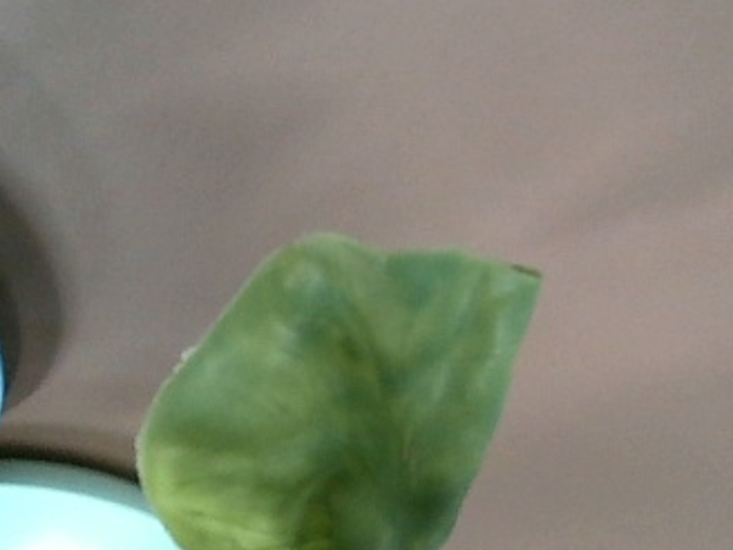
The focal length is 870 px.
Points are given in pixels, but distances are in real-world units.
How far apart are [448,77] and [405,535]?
0.15 meters

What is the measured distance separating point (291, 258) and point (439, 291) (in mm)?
24

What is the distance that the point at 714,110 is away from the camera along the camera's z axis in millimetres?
258

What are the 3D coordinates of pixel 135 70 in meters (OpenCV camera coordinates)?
(-0.065, -0.058, 0.252)

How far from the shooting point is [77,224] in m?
0.29

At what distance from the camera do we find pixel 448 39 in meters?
0.24

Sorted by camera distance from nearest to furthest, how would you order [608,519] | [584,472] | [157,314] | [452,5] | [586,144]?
[452,5] < [586,144] < [157,314] < [584,472] < [608,519]

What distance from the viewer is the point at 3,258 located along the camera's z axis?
30.2cm

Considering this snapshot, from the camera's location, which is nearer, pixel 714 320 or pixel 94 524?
pixel 714 320

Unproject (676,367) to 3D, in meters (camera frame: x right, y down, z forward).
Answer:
(0.125, 0.038, 0.341)

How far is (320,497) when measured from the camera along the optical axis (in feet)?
0.45

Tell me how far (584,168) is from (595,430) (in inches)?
5.65

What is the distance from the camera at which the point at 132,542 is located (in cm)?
41.3

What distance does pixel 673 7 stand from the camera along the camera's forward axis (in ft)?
0.77

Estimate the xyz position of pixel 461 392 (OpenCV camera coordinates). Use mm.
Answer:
(16, 19, 141)

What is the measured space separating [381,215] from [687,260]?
0.362ft

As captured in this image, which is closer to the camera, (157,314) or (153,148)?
(153,148)

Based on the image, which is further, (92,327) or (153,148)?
(92,327)

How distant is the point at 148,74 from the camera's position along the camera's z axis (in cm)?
25.2

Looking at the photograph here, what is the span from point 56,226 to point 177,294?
0.153 ft

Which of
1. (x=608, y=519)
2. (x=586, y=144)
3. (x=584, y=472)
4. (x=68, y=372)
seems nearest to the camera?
(x=586, y=144)

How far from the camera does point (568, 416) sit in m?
0.36
